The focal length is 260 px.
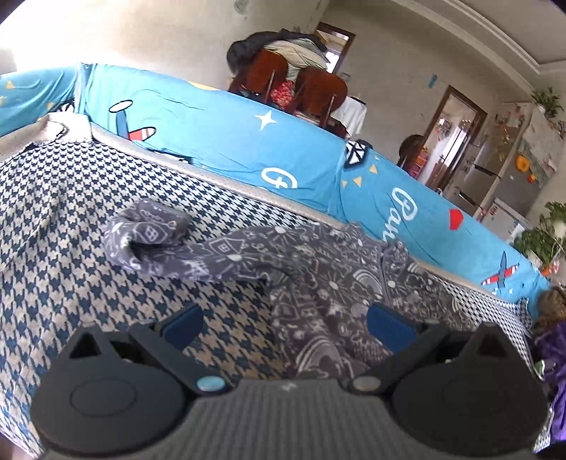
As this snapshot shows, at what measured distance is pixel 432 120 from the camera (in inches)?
128.07

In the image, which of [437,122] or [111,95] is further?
[437,122]

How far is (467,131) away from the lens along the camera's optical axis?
3193 millimetres

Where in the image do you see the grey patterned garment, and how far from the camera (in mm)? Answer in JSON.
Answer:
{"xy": [318, 276], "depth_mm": 357}

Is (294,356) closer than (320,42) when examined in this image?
Yes

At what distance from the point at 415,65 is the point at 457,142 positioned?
1.395m

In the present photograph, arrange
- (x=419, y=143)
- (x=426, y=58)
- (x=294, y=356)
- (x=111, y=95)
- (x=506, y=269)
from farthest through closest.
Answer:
(x=426, y=58) > (x=419, y=143) > (x=506, y=269) > (x=111, y=95) > (x=294, y=356)

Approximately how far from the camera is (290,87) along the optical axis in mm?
1621

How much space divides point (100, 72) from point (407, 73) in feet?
13.491

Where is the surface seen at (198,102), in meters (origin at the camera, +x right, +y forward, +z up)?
(-0.193, 0.479, 0.305)

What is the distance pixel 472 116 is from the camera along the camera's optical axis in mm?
3090

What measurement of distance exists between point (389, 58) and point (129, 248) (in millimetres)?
4322

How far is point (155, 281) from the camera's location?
0.884 ft

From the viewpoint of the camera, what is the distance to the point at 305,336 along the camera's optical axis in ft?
0.852

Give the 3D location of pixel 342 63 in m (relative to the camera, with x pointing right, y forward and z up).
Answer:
(0.848, 3.229, 2.771)

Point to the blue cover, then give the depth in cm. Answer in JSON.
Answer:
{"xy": [219, 142], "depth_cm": 50.6}

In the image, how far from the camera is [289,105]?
5.465 feet

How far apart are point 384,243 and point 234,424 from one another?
53.8 cm

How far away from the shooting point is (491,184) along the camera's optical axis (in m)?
1.789
